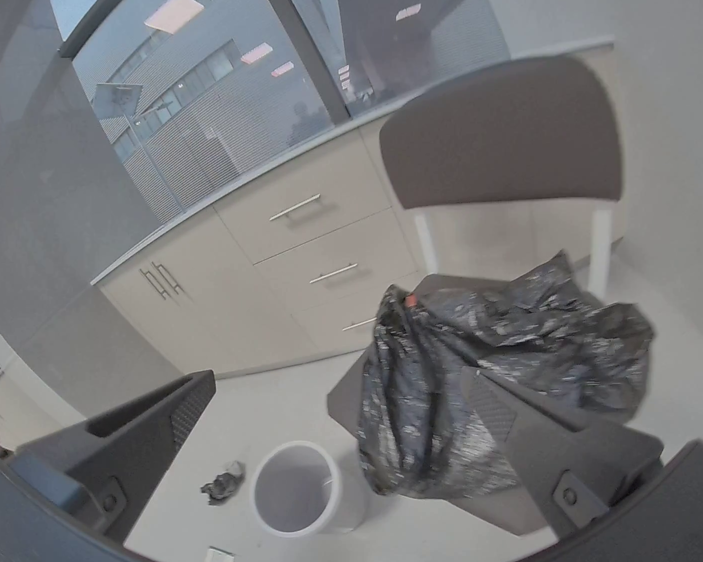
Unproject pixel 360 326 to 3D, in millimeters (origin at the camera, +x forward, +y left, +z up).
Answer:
(877, -30, -151)

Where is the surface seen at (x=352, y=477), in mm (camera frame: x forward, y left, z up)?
(685, -11, -581)

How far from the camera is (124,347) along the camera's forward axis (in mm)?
884

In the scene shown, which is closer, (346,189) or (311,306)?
(346,189)

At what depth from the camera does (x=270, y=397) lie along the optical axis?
106.6 cm

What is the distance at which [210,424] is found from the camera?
41.63 inches

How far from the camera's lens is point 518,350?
1.079 ft

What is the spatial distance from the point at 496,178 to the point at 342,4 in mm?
909

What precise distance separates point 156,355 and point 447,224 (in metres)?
1.317

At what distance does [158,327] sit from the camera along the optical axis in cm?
94.1

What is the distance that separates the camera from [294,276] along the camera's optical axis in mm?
761

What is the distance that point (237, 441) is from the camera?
0.936 m

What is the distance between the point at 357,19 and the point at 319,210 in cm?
74.5

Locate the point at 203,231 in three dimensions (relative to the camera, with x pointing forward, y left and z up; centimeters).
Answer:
(67.7, 42.8, 13.5)

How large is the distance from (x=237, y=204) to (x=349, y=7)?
0.825m

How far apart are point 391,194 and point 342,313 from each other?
1.348 ft

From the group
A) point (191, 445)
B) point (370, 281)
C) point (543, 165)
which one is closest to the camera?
point (543, 165)

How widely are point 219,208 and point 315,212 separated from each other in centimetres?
26.7

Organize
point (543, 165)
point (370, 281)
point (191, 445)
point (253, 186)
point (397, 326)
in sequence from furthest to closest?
point (191, 445), point (370, 281), point (253, 186), point (397, 326), point (543, 165)

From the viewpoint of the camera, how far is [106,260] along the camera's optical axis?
87.6cm

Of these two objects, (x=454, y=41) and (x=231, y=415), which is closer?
(x=454, y=41)

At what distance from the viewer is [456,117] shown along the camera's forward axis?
12.30 inches

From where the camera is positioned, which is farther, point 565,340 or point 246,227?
point 246,227
